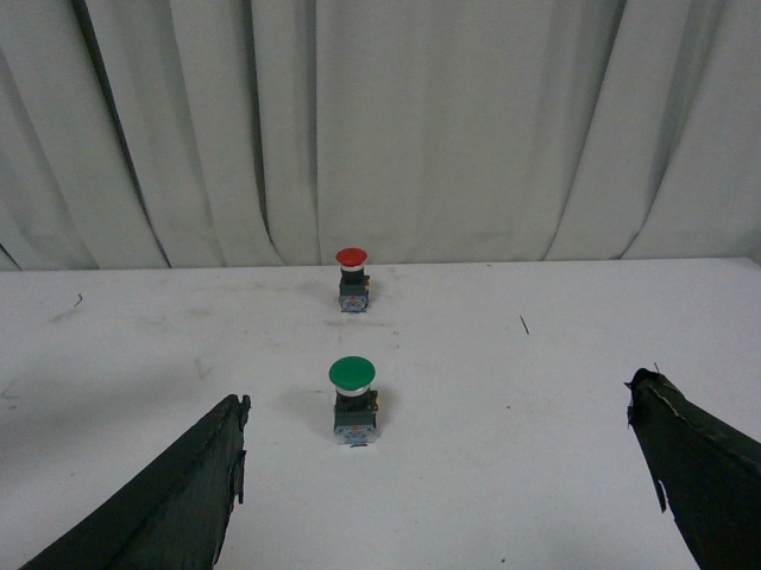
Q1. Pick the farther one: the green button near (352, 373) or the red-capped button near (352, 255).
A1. the red-capped button

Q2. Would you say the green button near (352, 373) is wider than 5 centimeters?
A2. no

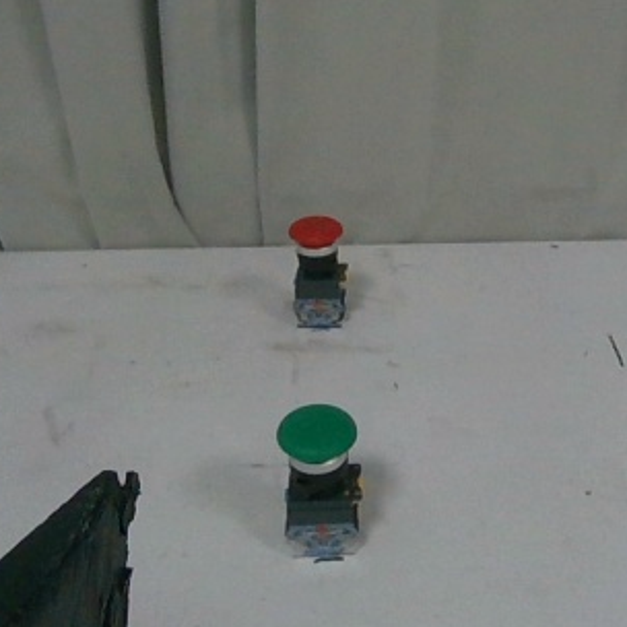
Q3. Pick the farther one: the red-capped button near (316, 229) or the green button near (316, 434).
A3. the red-capped button

